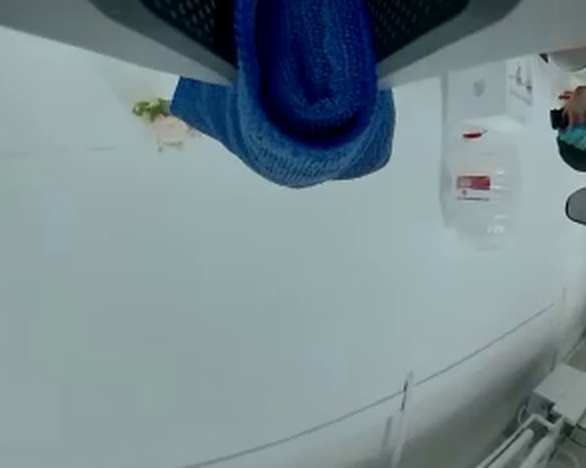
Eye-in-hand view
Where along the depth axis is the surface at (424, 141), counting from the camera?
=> 1150 mm
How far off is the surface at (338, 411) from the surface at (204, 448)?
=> 593 mm
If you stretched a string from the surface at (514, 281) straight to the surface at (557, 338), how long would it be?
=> 2125 mm
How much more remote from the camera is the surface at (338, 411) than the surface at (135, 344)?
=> 440 mm
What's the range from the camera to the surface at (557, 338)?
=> 2825 mm
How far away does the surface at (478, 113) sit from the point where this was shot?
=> 1035 mm
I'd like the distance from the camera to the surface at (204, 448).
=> 957 mm
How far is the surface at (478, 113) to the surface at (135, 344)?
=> 1457 mm
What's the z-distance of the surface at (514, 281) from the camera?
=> 1811 mm
